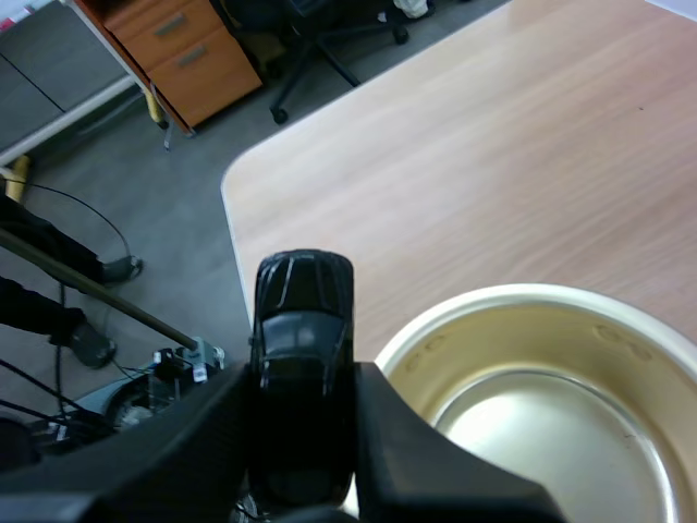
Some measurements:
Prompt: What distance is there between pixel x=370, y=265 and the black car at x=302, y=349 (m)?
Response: 0.236 meters

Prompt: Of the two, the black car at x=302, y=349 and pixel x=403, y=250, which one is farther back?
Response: Pixel x=403, y=250

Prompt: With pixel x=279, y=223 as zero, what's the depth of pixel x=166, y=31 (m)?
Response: 1.250 meters

